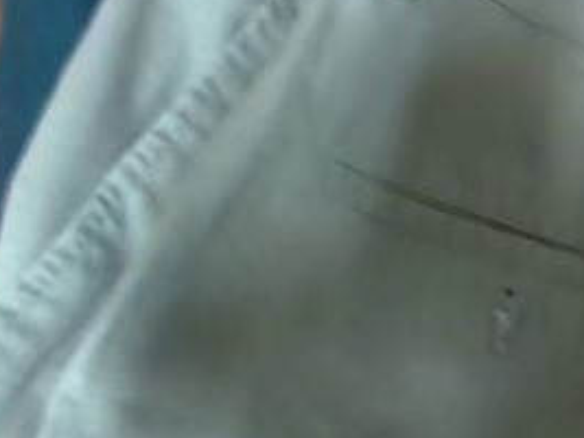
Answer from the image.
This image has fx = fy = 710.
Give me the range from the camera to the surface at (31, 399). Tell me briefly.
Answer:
I'd say 224mm.
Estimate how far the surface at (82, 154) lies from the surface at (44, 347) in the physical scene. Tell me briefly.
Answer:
Close to 64mm.
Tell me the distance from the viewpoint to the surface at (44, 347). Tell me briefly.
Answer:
Roughly 227mm from the viewpoint.
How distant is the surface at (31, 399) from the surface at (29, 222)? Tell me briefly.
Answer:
My estimate is 57mm.
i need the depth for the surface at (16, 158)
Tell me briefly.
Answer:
It's roughly 242mm from the lens.
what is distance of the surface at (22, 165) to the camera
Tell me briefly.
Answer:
The surface at (22, 165) sits about 236mm away.
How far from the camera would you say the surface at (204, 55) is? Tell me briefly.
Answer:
Around 252mm.
